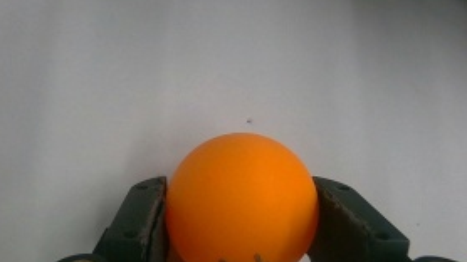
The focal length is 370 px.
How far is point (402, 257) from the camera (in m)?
0.067
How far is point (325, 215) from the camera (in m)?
0.086
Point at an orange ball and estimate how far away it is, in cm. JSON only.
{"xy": [242, 197], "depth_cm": 7.1}
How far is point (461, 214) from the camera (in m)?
0.151
